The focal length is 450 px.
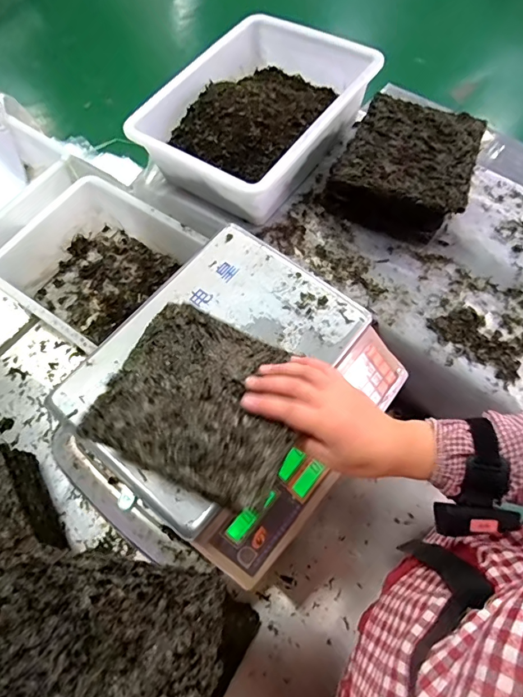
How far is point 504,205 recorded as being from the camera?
28.31 inches

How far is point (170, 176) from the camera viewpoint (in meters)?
0.770

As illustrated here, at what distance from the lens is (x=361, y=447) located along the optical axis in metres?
0.402

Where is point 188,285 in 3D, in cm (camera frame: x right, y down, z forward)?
(-9.1, -7.8, 55.8)

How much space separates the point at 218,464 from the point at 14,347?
0.611 meters

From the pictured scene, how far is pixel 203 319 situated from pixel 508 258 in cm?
47.9

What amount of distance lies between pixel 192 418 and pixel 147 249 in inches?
22.20

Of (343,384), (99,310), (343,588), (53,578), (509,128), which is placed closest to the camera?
(53,578)

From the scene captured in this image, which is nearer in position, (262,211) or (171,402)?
(171,402)

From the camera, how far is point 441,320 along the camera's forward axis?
25.50 inches

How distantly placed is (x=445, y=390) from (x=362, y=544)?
261mm

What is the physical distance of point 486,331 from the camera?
0.641 meters

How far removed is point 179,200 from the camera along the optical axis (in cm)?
78.9

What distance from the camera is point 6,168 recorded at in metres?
0.964

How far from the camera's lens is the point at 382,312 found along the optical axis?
65.5cm

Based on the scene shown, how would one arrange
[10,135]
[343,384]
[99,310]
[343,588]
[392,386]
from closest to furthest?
[343,384] → [392,386] → [343,588] → [99,310] → [10,135]

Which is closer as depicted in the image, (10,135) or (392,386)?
(392,386)

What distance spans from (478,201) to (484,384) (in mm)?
311

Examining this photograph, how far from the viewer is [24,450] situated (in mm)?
745

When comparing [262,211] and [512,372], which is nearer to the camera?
[512,372]

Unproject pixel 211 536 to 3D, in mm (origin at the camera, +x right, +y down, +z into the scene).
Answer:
(-53, 197, 469)

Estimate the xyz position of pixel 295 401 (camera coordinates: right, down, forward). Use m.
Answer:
(0.031, 0.049, 0.411)

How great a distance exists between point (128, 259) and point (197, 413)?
1.832ft
